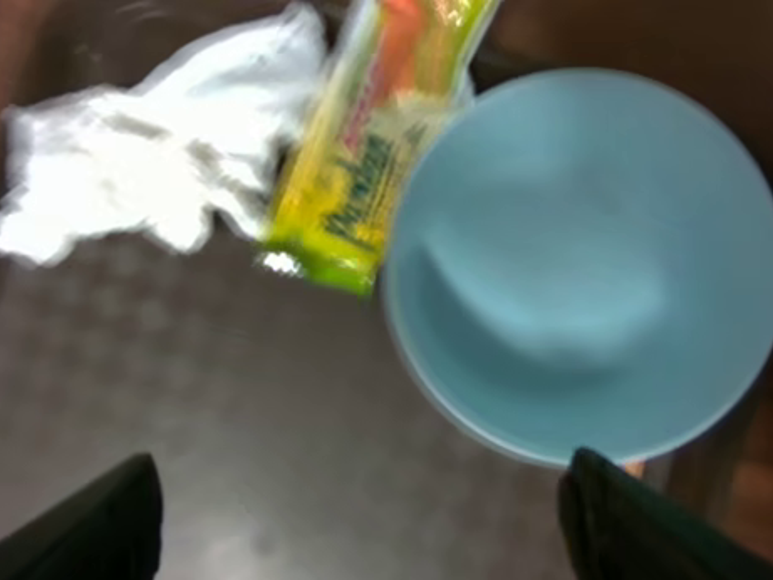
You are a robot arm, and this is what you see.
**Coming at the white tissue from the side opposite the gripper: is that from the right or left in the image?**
left

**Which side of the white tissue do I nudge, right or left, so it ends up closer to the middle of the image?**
left

